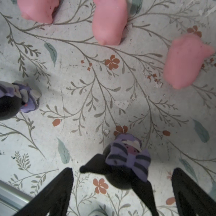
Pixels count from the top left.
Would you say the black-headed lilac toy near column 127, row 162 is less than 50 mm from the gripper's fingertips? yes
